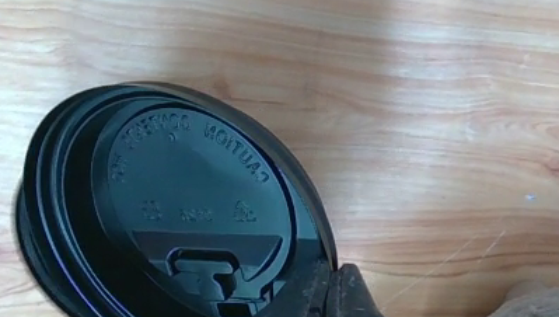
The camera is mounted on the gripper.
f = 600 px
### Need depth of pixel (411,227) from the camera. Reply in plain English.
Pixel (411,227) appears at a camera distance of 22.5cm.

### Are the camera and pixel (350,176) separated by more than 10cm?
Yes.

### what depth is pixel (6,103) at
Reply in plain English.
In camera coordinates, pixel (6,103) has a depth of 22.3cm.

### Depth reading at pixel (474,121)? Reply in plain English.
Looking through the camera, pixel (474,121) is about 21.0cm away.

